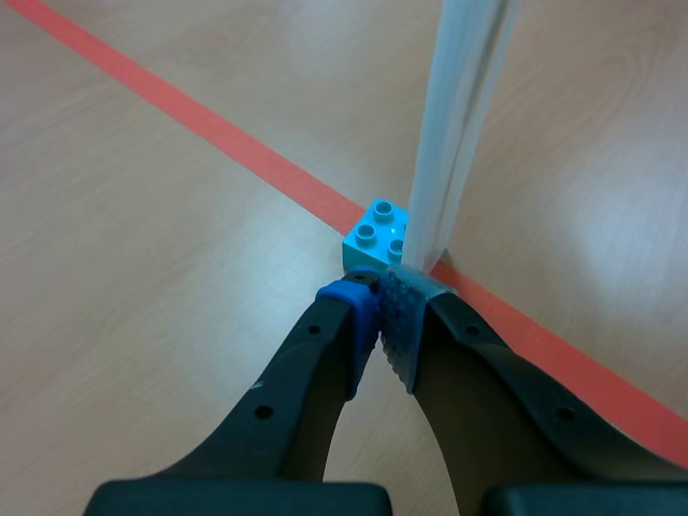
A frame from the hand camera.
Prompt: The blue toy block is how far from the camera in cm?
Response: 18.9 cm.

